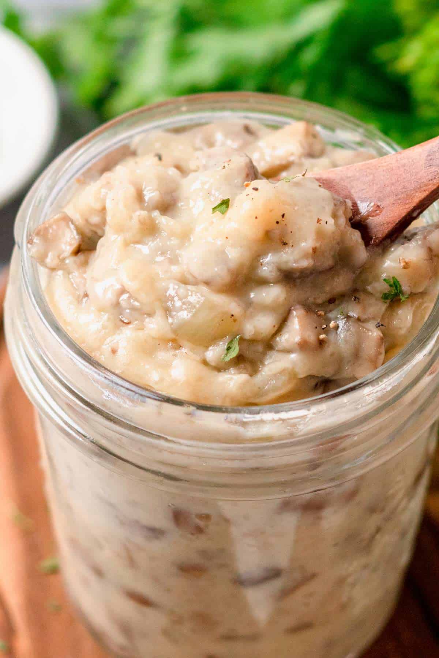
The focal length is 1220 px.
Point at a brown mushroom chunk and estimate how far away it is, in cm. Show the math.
Position in the image: (55, 241)
Endpoints: (37, 261), (71, 220)
Span in the image = sqrt((71 - 37)**2 + (261 - 220)**2) = 53 px
Physical span ~ 1.0 cm
Distance from the camera = focal length * physical span / span in the image = 1220 * 1.0 / 53 = 23.0 cm
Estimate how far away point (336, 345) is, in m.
0.221
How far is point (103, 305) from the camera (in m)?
0.223
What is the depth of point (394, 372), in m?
0.219
